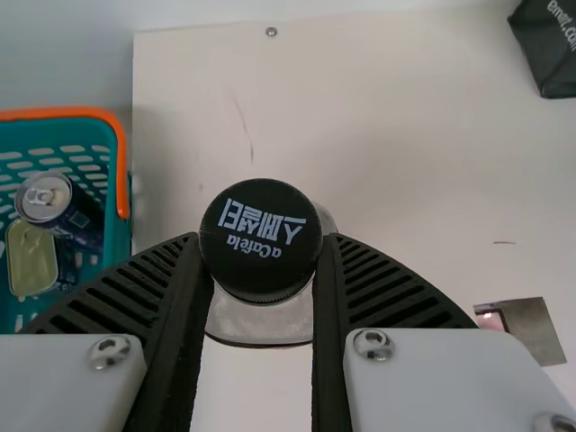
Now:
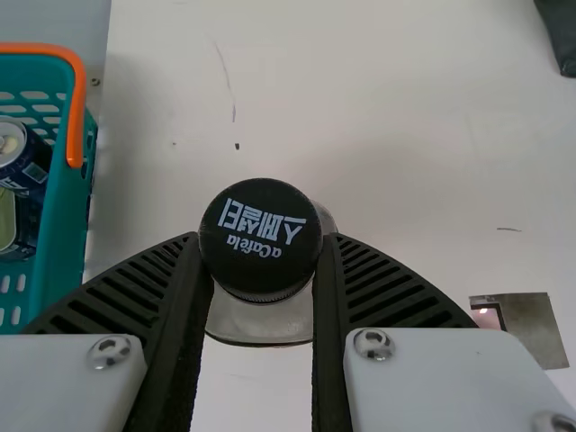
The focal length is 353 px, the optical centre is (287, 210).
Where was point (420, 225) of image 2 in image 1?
[426, 243]
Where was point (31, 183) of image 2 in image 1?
[74, 228]
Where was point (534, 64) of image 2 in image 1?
[516, 88]
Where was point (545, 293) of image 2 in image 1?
[541, 298]
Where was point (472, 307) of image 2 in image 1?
[477, 313]
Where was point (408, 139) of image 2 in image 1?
[408, 166]
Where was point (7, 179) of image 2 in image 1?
[56, 227]
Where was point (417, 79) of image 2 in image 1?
[412, 110]
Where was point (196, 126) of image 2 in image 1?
[219, 167]
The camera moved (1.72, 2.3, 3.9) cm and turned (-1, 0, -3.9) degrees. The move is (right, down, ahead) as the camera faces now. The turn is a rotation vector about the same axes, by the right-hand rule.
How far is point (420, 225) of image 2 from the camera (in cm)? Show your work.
Same point in image 1: (426, 243)
Lens distortion: small
With the camera's turn undone = (426, 243) rotated by (1, 0, 3.9) degrees = (423, 246)
Parallax in y = 246 - 225 = 21 px
Pixels from centre = 246 - 210 = 36 px
Depth = (focal length * move down - pixels from centre * move ahead) / parallax = (353 * 2.3 - 36 * 3.9) / 21 = (811.9 - 140.4) / 21 = 671.5 / 21 = 32.0 cm
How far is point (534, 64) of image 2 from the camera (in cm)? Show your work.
Same point in image 1: (516, 88)
Lens distortion: small
With the camera's turn undone = (516, 88) rotated by (1, 0, 3.9) degrees = (525, 97)
Parallax in y = 97 - 64 = 33 px
Pixels from centre = 97 - 210 = -113 px
Depth = (focal length * move down - pixels from centre * move ahead) / parallax = (353 * 2.3 - (-113) * 3.9) / 33 = (811.9 - (-440.7)) / 33 = 1252.6 / 33 = 38.0 cm
